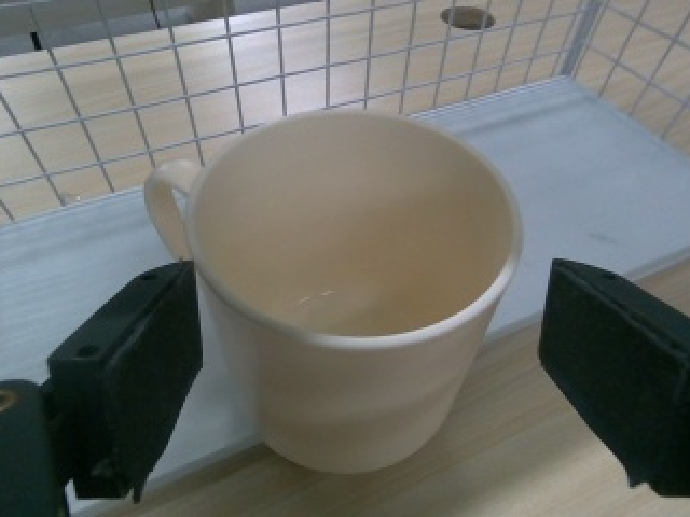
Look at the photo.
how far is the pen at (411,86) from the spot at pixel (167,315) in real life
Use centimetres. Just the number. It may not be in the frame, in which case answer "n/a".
n/a

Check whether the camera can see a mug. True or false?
True

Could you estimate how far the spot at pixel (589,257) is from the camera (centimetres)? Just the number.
23.2

